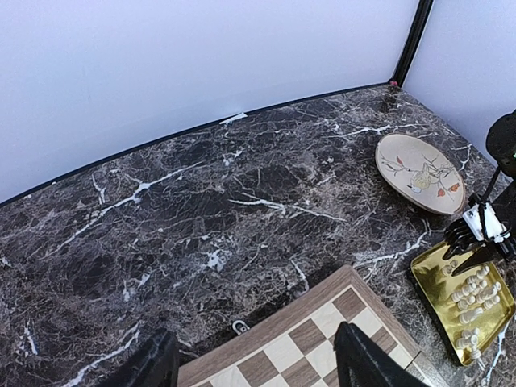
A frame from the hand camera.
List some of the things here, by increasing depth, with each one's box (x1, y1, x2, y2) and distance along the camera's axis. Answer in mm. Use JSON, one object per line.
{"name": "wooden chessboard", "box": [178, 266, 447, 387], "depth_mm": 248}
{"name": "white chess piece", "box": [456, 335, 478, 349], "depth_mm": 252}
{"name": "white chess piece", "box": [459, 307, 484, 325], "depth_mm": 268}
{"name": "white chess piece", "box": [452, 284, 476, 302], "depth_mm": 278}
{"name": "white chess piece", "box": [457, 295, 476, 310], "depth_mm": 285}
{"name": "yellow tray", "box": [411, 242, 515, 365], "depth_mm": 314}
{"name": "floral plate", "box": [376, 134, 465, 214], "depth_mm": 451}

